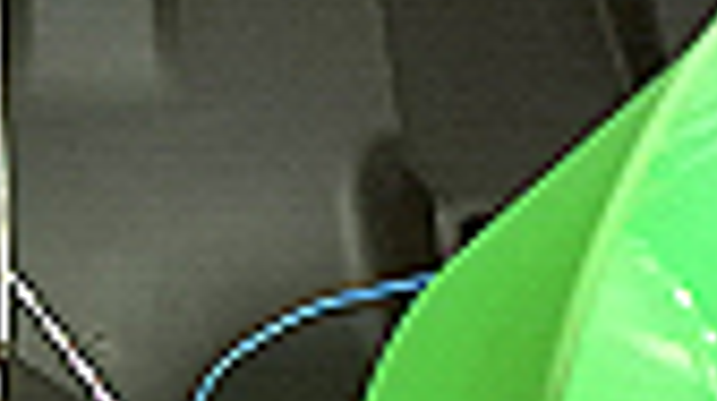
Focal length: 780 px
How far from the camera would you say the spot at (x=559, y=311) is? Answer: 5.0 inches
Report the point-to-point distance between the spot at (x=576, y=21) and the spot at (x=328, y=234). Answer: 10.0 inches
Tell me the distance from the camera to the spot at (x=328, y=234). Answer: 16.7 inches
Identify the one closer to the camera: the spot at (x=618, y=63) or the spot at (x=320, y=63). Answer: the spot at (x=320, y=63)
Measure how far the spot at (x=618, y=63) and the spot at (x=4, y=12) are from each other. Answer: 15.5 inches
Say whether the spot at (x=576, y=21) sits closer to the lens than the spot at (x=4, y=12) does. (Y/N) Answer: N
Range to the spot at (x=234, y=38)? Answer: 17.4 inches
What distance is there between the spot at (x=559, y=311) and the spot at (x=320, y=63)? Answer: 13.6 inches
